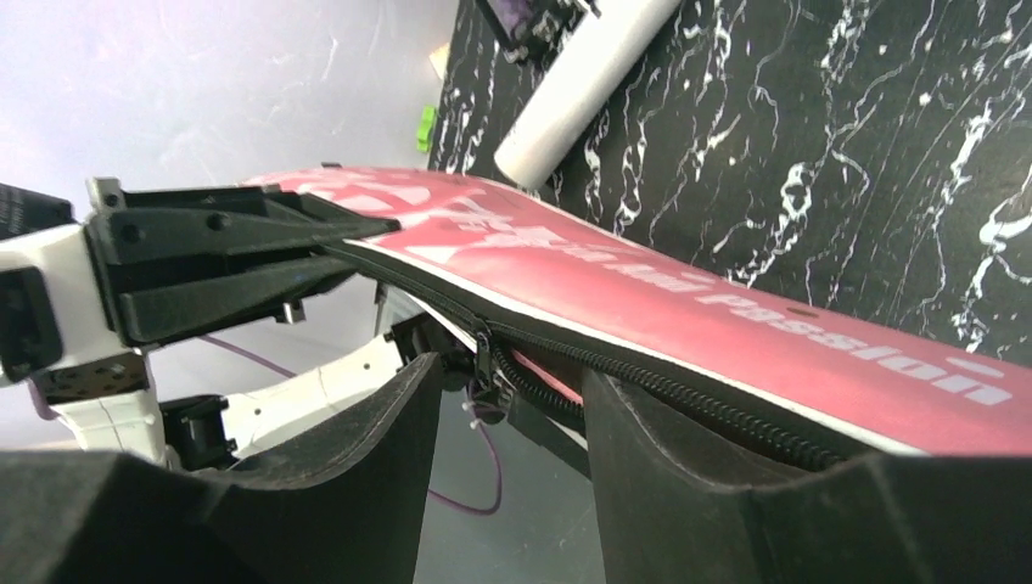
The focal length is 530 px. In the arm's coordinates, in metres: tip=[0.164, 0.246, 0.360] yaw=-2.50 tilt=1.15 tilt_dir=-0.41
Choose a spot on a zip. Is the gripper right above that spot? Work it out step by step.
Zip: pixel (729, 420)
Going straight down, the gripper lands at: (869, 340)
Gap right in the picture ≈ 0.055 m (measured in the arm's xy plane; from this camera angle, the point appears left of the landing spot)
Gap up in the picture ≈ -0.010 m
Picture right, in the arm's axes = (cos(yaw), sin(yaw)) = (cos(-2.50), sin(-2.50)) = (-0.801, -0.598)
Picture up, in the arm's axes = (-sin(yaw), cos(yaw)) = (0.598, -0.801)
Move = gap right × picture right + gap up × picture up = 0.055 × (-0.801, -0.598) + (-0.010) × (0.598, -0.801) = (-0.050, -0.025) m
New position = tip + move = (0.164, 0.246) + (-0.050, -0.025) = (0.114, 0.221) m
Length of the move = √((-0.050)² + (-0.025)²) = 0.056 m
Lined up (within 0.02 m)? 0.056 ≥ 0.02, so no
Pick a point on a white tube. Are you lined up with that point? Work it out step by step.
White tube: pixel (611, 39)
Going straight down, the gripper lands at: (869, 340)
Gap right in the picture ≈ -0.183 m
Gap up in the picture ≈ 0.276 m
Picture right, in the arm's axes = (cos(yaw), sin(yaw)) = (cos(-2.50), sin(-2.50)) = (-0.801, -0.598)
Picture up, in the arm's axes = (-sin(yaw), cos(yaw)) = (0.598, -0.801)
Move = gap right × picture right + gap up × picture up = -0.183 × (-0.801, -0.598) + 0.276 × (0.598, -0.801) = (0.312, -0.112) m
New position = tip + move = (0.164, 0.246) + (0.312, -0.112) = (0.476, 0.134) m
Length of the move = √(0.312² + (-0.112)²) = 0.331 m
Lined up (within 0.02 m)? 0.331 ≥ 0.02, so no
